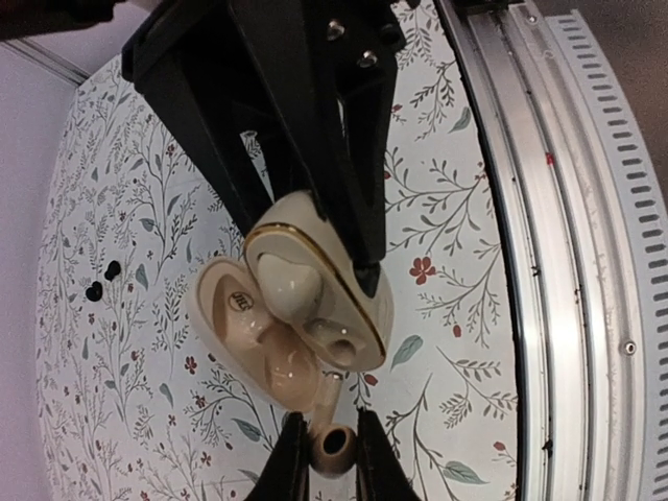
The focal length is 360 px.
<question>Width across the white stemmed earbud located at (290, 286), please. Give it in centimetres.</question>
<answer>To grasp the white stemmed earbud located at (290, 286), the gripper must open about 1.5 cm.</answer>
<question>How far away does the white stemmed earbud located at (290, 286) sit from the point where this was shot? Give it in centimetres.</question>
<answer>The white stemmed earbud located at (290, 286) lies at roughly 8.0 cm from the camera.</answer>
